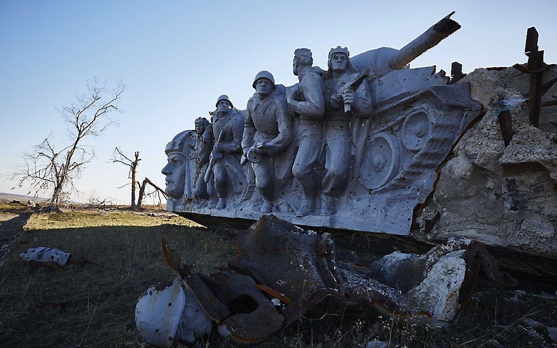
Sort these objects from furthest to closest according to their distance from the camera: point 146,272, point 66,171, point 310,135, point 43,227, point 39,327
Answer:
point 66,171 → point 43,227 → point 310,135 → point 146,272 → point 39,327

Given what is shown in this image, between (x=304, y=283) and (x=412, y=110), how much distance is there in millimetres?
2390

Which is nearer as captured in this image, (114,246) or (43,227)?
(114,246)

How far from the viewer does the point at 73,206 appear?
16578 mm

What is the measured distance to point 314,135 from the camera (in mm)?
4918

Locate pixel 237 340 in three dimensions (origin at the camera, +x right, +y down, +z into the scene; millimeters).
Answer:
(-211, 853, 2074)

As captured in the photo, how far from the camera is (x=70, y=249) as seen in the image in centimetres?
549

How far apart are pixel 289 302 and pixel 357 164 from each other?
104 inches

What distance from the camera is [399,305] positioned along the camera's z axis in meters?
2.23

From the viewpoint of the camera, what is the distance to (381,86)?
14.5 ft

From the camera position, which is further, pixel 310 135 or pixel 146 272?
pixel 310 135

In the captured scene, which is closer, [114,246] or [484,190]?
[484,190]

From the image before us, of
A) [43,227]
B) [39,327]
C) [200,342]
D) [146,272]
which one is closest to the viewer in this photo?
[200,342]

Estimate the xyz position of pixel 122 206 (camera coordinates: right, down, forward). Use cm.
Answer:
(-761, 158, 1973)

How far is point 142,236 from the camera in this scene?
698cm

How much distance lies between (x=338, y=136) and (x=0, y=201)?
61.5 ft

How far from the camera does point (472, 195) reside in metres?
3.36

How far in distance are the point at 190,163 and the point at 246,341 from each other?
665 centimetres

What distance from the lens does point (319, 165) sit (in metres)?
4.91

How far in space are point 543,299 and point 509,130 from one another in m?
1.28

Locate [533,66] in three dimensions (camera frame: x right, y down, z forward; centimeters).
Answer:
(198, -84, 316)

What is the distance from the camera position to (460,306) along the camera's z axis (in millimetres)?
2201

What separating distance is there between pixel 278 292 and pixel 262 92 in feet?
11.9
